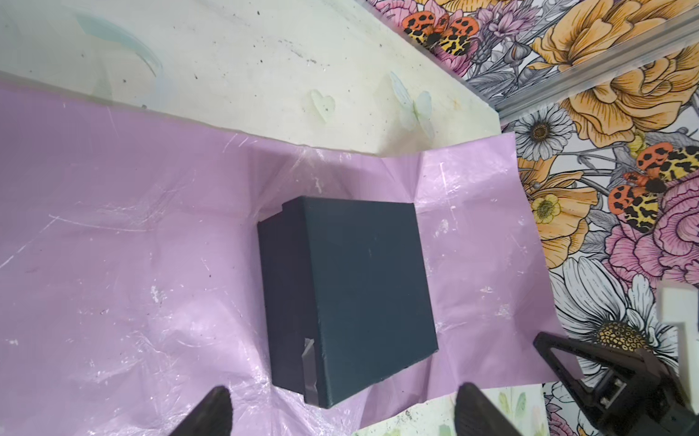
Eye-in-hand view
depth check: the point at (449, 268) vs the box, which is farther I think the point at (449, 268).
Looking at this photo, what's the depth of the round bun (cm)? I can't tell, because I don't see any round bun.
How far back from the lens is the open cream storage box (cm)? I can't answer that: there isn't an open cream storage box in the photo.
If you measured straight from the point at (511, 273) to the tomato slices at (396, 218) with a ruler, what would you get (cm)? I'd need a view that shows the tomato slices, and this one doesn't.
